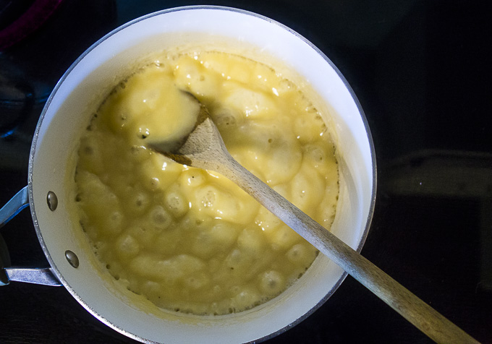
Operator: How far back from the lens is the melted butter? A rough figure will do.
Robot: The depth is 364 mm.
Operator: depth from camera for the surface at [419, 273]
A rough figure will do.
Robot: It's 376 mm away.
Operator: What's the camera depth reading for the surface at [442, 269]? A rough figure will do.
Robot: Roughly 377 mm.
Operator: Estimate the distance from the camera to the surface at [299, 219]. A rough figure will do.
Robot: About 309 mm.
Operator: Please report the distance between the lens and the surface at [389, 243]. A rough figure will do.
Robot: Approximately 378 mm.
